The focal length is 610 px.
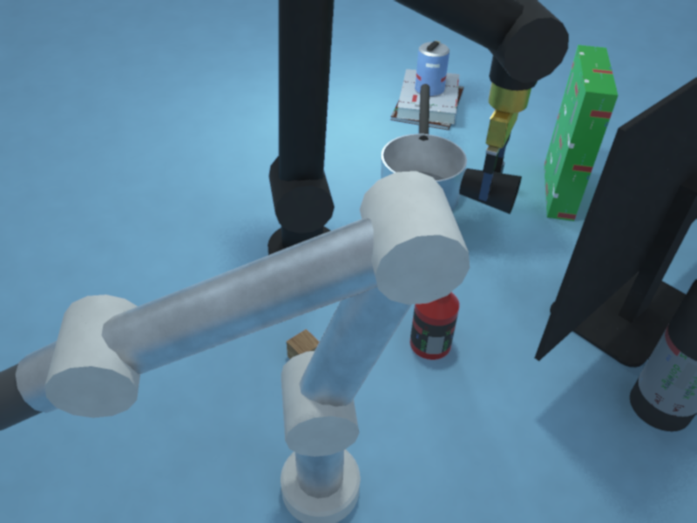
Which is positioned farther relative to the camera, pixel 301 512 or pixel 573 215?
pixel 573 215

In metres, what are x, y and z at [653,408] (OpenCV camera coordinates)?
(0.434, 0.209, 0.872)

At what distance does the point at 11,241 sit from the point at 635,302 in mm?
1120

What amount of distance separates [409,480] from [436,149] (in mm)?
718

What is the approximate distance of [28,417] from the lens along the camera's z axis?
590 millimetres

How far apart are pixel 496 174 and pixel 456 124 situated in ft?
1.452

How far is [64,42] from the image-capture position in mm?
1793

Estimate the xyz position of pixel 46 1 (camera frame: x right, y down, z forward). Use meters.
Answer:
(-0.992, -0.855, 2.016)

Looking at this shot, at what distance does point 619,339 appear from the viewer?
998 millimetres

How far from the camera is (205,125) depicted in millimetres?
1474

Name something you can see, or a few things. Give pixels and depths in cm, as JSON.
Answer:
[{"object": "box", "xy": [578, 131], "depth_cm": 110.0}, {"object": "cup", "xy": [497, 189], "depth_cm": 108.1}]

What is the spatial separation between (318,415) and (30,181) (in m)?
0.985

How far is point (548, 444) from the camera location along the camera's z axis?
0.868 meters

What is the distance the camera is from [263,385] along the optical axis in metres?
0.931

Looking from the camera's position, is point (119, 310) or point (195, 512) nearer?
point (119, 310)

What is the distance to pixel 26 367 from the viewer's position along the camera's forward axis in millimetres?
568

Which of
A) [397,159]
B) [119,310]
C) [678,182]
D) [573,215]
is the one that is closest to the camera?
[119,310]

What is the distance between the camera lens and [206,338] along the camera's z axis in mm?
538
